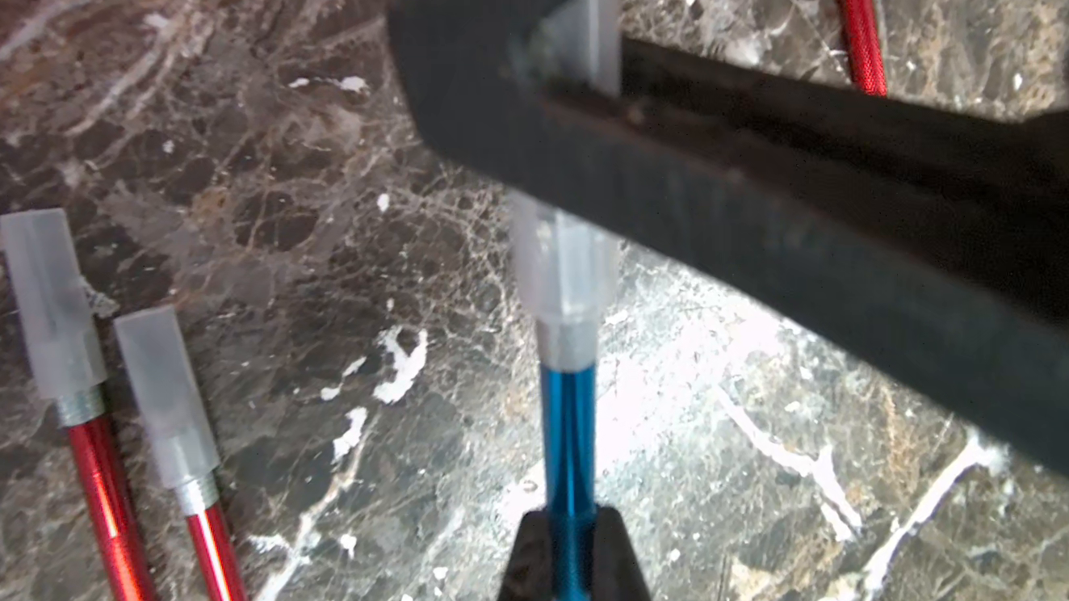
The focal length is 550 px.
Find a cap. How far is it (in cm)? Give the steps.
Location: (39, 246)
Endpoints: (28, 211), (74, 393)
Apparent span = sqrt((74 - 28)**2 + (393 - 211)**2) = 188 px
Actual span ~ 4.0 cm
Distance = focal length * actual span / apparent span = 550 * 4.0 / 188 = 11.7 cm
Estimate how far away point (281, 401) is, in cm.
14.4
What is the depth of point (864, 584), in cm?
18.1
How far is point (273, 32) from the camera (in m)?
0.135
